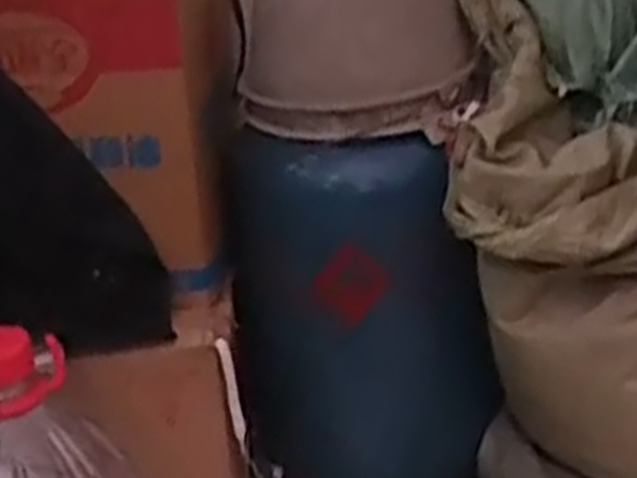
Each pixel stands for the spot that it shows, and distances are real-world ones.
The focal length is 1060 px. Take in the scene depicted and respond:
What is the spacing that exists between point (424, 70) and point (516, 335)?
0.28 meters

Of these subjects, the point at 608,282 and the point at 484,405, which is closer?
the point at 608,282

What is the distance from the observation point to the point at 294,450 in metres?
1.29

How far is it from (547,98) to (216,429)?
46.8cm

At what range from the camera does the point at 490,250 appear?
963mm

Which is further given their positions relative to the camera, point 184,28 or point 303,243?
point 303,243

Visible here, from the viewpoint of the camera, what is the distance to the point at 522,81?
970mm

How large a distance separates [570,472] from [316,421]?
12.09 inches

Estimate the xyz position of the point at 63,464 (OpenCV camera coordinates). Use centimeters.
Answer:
(-21.6, 19.0, 91.3)

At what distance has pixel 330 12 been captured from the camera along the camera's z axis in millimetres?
1064

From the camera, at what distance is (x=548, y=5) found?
1008 mm

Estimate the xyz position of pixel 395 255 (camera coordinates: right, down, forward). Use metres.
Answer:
(0.078, 0.016, 1.086)

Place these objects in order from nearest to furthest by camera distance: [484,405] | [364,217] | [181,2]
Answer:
[181,2] < [364,217] < [484,405]

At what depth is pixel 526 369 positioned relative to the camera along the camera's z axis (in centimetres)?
103.5

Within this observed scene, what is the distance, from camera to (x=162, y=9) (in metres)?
0.97

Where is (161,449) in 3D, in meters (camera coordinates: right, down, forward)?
(-0.161, 0.215, 1.102)

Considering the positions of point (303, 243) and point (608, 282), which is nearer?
point (608, 282)

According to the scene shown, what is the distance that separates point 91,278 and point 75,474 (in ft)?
0.75

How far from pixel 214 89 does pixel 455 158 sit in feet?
0.86

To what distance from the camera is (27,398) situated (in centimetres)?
92.5

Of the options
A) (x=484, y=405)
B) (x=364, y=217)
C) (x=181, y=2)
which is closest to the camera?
(x=181, y=2)

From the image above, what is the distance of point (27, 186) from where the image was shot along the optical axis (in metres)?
1.04

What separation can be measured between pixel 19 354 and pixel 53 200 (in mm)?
189
